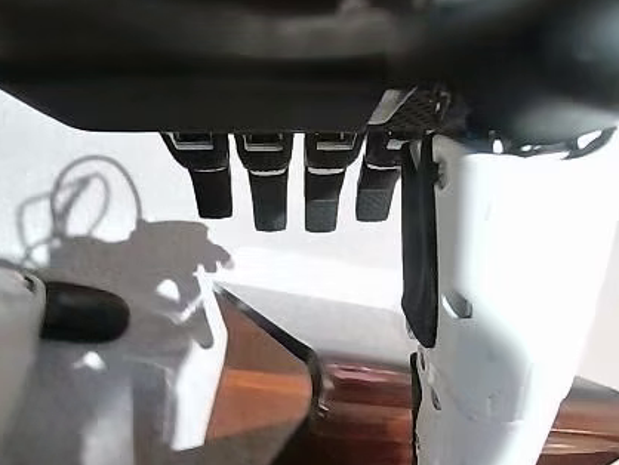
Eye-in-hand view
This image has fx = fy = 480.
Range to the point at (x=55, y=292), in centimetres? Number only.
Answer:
53.1
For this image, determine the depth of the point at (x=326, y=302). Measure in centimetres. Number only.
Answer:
68.9
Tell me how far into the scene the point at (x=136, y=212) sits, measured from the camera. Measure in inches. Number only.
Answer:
24.1
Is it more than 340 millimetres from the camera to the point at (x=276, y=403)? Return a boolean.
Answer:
True
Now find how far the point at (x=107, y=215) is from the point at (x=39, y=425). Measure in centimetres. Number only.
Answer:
26.4
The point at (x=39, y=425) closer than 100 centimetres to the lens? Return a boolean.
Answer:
True
